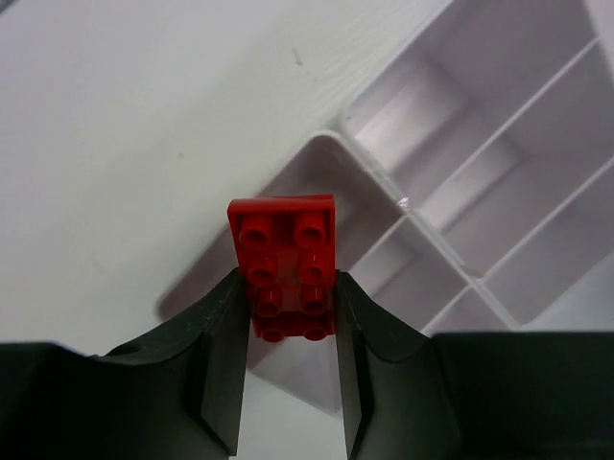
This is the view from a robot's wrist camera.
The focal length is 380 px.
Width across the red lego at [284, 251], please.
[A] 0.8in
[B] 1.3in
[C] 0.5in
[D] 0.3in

B

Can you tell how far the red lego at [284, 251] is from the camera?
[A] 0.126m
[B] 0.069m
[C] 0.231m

A

